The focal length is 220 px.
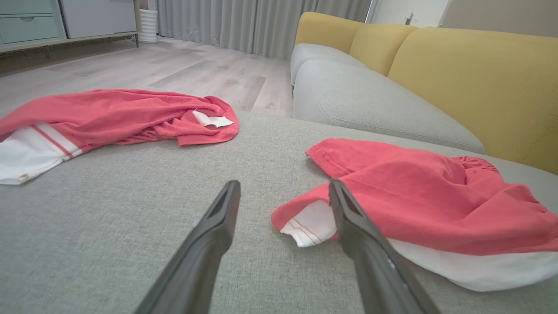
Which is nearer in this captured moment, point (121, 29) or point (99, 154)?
point (99, 154)

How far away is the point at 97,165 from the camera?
23.6cm

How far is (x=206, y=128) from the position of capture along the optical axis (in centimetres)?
30.3

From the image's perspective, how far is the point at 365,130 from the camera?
2.065 feet

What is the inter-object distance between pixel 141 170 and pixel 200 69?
219.4cm

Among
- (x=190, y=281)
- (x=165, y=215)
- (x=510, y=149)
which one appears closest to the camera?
(x=190, y=281)

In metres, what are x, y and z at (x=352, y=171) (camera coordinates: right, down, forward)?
(0.084, 0.017, 0.253)

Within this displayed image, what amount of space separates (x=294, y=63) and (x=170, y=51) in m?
1.608

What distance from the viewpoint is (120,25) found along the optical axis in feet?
7.146

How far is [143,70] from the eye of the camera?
6.027ft

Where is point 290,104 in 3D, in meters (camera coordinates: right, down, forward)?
(0.092, -0.405, 1.741)

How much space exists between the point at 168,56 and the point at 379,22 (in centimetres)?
244.3

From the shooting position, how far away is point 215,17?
3358 millimetres

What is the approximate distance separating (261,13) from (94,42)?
6.958 feet

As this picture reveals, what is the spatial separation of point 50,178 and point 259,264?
0.732ft

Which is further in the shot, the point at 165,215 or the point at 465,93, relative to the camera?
the point at 465,93

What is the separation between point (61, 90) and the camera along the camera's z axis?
126.6 cm

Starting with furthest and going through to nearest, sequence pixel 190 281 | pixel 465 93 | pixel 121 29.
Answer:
pixel 121 29 → pixel 465 93 → pixel 190 281

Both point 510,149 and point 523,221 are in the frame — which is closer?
point 523,221

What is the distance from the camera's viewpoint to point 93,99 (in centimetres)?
29.5

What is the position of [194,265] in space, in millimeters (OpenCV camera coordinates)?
(-24, 31, 63)

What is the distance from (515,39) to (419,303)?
3.679 feet

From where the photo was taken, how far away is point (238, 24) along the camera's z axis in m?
3.384
